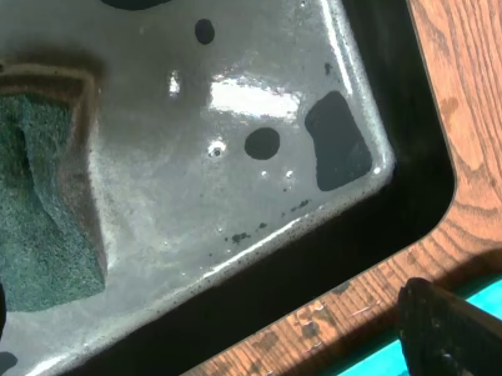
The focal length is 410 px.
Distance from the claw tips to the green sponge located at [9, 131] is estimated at 8.5 centimeters.
